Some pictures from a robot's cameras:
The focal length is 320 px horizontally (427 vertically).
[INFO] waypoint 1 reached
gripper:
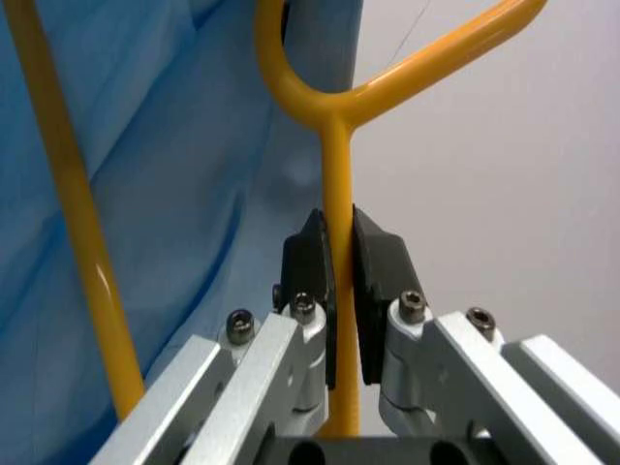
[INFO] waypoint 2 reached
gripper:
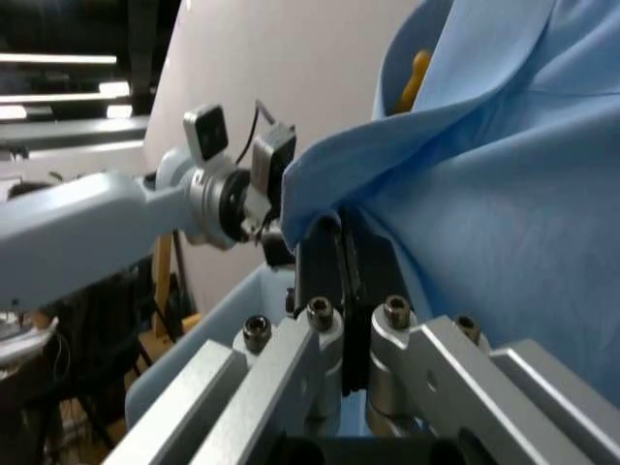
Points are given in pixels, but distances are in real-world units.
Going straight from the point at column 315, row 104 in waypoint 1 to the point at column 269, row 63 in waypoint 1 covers 23 mm.
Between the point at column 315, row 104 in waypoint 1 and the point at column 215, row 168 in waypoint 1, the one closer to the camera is the point at column 315, row 104 in waypoint 1.
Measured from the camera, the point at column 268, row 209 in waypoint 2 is 347 mm away.
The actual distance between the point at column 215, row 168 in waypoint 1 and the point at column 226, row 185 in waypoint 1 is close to 9 mm.
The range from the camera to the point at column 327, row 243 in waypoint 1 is 114 mm.
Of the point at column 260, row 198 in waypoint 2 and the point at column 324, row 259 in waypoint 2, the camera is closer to the point at column 324, row 259 in waypoint 2.
